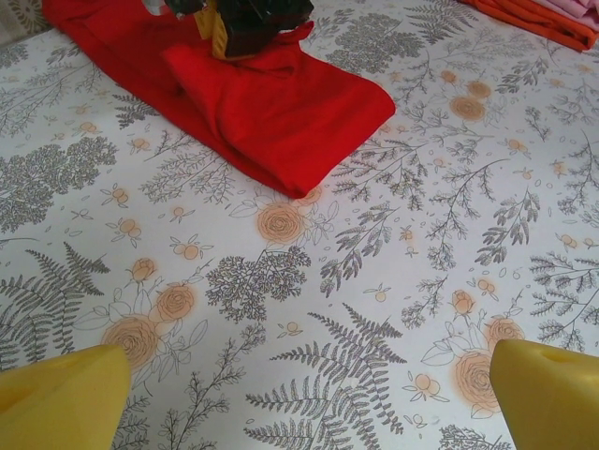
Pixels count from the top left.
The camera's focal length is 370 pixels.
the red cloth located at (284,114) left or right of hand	Left.
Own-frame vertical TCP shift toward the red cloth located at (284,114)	Up.
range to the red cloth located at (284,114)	0.34m.
